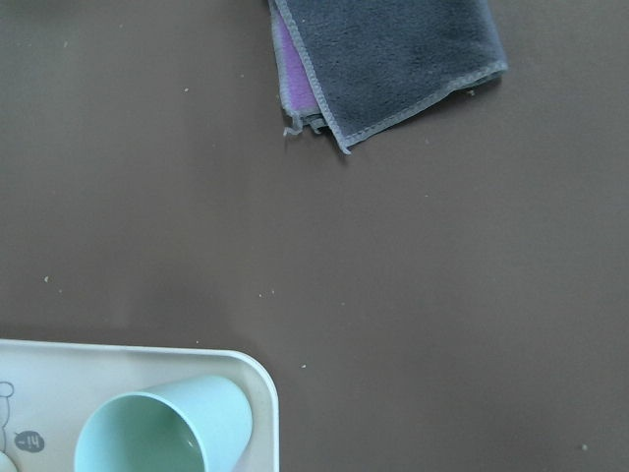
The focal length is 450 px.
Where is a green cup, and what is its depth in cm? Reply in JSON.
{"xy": [182, 440], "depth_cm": 30.7}
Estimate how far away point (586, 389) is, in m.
0.25
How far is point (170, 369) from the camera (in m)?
0.32
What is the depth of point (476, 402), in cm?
26.5
